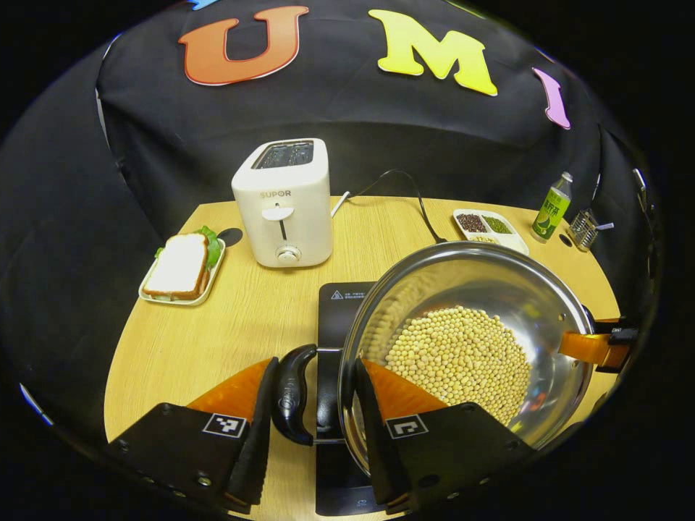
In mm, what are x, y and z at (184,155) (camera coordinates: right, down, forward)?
(-381, -294, 403)

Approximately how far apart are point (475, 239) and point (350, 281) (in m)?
0.262

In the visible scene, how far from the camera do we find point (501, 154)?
19.28 inches

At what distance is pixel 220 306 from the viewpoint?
0.274 m

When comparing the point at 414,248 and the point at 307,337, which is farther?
the point at 414,248

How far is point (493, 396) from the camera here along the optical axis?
149mm

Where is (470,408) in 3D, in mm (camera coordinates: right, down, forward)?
(52, 66, 65)

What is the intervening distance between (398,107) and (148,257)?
2.610 ft

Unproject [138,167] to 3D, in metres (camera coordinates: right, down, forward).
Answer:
(-0.536, -0.288, 0.371)

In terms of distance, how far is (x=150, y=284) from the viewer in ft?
0.787

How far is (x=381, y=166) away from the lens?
1.675 ft

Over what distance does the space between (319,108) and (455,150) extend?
0.351m

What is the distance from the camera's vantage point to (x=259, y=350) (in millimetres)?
236

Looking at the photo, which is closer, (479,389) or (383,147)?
(479,389)

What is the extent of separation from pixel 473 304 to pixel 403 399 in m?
0.173

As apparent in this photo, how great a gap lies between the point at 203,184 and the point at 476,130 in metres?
0.720

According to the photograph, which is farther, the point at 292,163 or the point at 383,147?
the point at 383,147

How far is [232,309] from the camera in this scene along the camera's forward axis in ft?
0.898

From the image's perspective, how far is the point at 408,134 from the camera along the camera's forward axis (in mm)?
455

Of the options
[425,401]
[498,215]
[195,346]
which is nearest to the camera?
[425,401]

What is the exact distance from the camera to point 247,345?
238 millimetres

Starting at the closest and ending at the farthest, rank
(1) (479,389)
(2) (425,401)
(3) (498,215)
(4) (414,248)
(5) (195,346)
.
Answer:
(2) (425,401) < (1) (479,389) < (5) (195,346) < (4) (414,248) < (3) (498,215)

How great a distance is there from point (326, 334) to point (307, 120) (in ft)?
1.551
